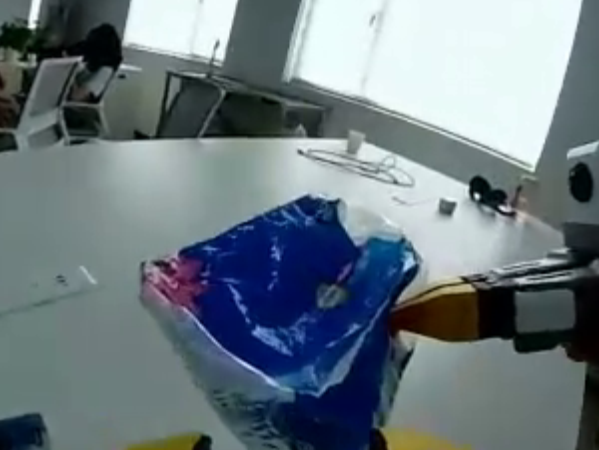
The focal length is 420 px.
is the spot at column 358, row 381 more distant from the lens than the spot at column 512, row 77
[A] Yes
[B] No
B
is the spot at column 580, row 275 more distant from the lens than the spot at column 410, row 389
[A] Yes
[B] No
B
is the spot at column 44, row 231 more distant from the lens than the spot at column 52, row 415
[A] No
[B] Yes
B
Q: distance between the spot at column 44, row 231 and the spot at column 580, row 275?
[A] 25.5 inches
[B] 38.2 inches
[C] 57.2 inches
A
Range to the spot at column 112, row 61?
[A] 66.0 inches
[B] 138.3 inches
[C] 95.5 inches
C
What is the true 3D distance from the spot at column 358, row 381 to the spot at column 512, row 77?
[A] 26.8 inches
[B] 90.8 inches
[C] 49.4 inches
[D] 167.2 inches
B
